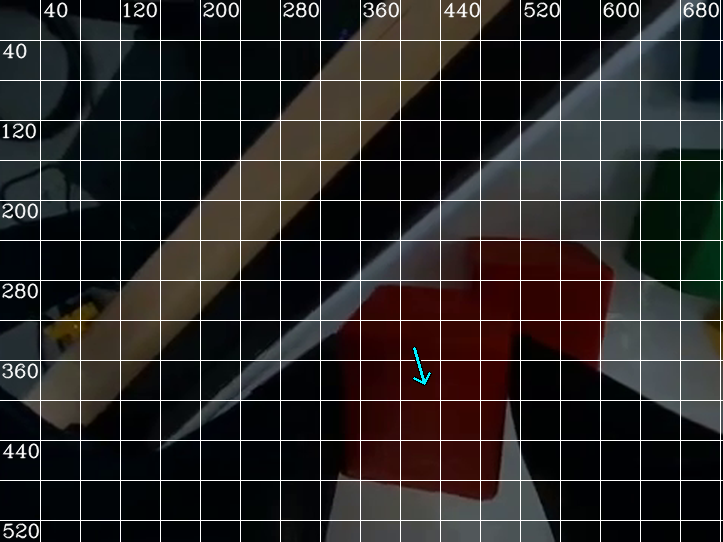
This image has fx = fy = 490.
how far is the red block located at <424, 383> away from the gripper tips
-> 0.021 meters
